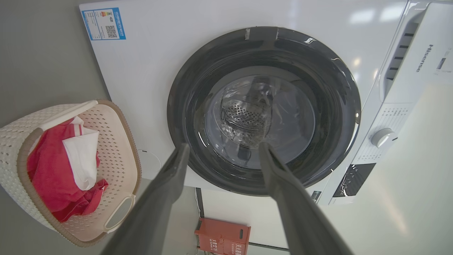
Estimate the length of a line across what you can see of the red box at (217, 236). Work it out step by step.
Actual size ≈ 43.7 cm
Opposite edges: (195, 232), (247, 243)
Size in pixels = √((247 - 195)² + (243 - 232)²) = 53 px
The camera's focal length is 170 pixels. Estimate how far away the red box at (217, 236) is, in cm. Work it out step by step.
Depth = focal length · actual size / size in pixels = 170 · 43.7 / 53 = 140.2 cm
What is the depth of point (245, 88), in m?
0.44
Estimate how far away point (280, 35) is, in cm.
31.9
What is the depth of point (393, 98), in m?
0.36
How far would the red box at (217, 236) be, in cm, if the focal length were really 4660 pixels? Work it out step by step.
Depth = focal length · actual size / size in pixels = 4660 · 43.7 / 53 = 3842.3 cm
